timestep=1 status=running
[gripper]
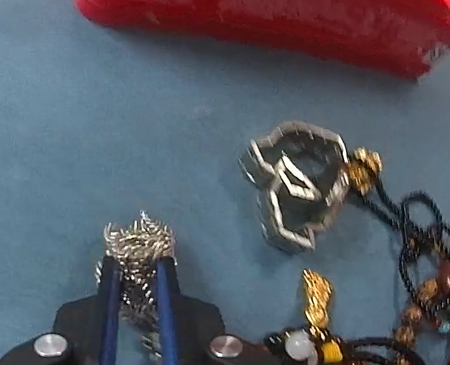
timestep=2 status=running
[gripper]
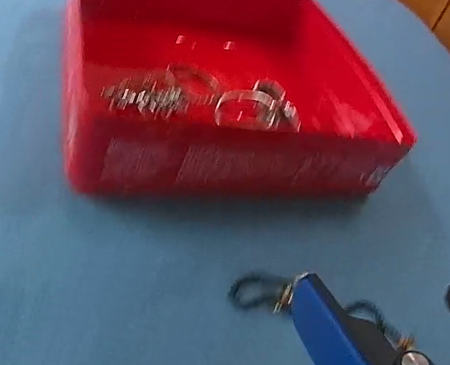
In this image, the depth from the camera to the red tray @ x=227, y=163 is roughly 9.3 inches.
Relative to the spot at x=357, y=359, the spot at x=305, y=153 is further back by 6.6 inches.
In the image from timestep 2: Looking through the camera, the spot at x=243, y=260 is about 9.7 inches away.
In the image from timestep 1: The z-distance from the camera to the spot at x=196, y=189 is 6.3 inches.
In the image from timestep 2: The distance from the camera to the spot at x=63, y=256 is 7.9 inches.
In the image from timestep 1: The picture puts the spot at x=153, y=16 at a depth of 6.5 inches.
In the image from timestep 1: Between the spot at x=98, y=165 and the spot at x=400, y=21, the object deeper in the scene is the spot at x=400, y=21.
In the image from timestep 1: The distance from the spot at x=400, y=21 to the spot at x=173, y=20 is 5.0 inches.
